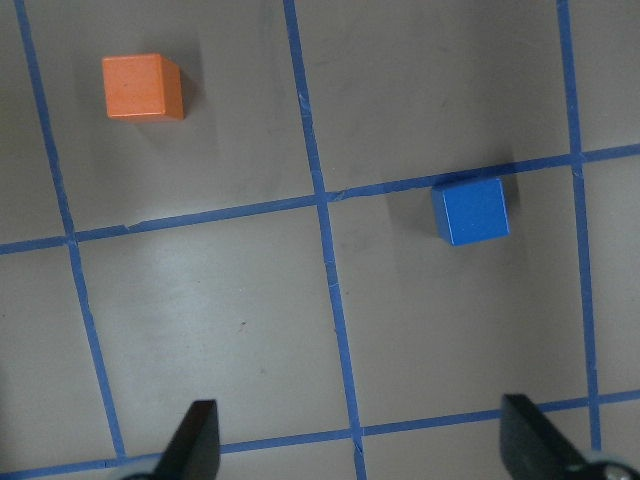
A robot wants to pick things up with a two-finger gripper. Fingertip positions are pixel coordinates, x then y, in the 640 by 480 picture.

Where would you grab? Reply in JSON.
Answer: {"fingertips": [[124, 52], [179, 126]]}

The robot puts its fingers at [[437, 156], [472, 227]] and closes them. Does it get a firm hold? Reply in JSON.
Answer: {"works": false, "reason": "finger_hits_object"}

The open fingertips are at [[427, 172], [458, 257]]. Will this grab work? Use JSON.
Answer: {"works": true}

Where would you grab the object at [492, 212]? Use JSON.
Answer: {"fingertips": [[418, 229], [513, 189]]}

